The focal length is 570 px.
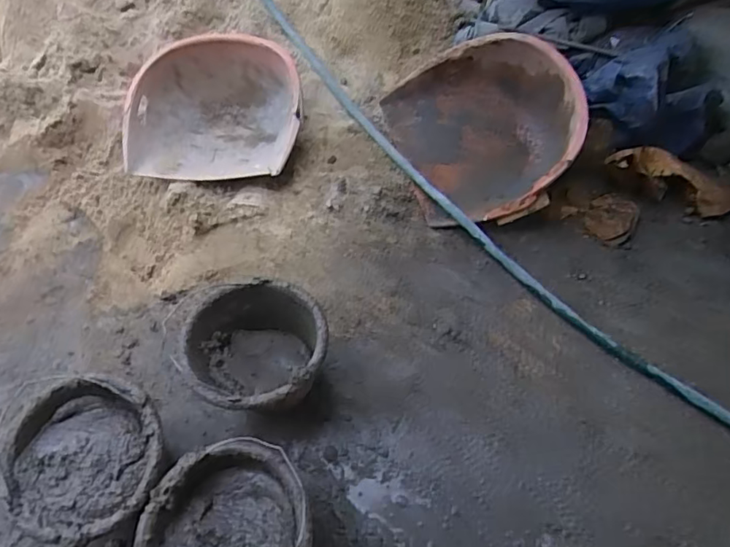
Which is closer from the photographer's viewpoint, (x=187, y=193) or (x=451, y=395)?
(x=451, y=395)

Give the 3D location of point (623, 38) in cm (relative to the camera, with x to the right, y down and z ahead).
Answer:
(62.6, -57.1, 137.9)

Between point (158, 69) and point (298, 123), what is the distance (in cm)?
45.4

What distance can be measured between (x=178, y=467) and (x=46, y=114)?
1.378 meters

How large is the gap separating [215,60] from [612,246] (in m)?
1.078

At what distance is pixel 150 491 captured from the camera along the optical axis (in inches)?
33.20

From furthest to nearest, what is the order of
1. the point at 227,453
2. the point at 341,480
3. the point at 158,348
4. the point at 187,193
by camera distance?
the point at 187,193, the point at 158,348, the point at 341,480, the point at 227,453

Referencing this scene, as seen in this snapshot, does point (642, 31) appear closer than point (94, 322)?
No

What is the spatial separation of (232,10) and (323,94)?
49.4 cm

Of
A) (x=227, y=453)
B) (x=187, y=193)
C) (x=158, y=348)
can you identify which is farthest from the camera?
(x=187, y=193)

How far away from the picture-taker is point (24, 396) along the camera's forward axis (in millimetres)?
1080

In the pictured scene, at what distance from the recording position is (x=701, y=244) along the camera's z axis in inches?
46.28

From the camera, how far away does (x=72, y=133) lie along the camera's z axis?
1735 mm

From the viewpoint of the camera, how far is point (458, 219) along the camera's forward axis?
48.53 inches

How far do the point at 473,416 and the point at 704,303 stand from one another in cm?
51.5

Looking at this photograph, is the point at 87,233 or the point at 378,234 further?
the point at 87,233

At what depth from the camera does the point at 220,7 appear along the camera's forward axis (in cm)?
176.0

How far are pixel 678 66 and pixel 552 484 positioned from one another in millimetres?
923

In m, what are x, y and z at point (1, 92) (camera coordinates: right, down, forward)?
(-1.134, -0.566, 1.774)

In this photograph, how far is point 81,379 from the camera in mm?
935

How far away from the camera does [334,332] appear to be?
1.139 meters

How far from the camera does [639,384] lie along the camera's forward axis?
1.047 meters

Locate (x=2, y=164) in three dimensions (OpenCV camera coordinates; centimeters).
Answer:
(-105.6, -31.8, 165.5)
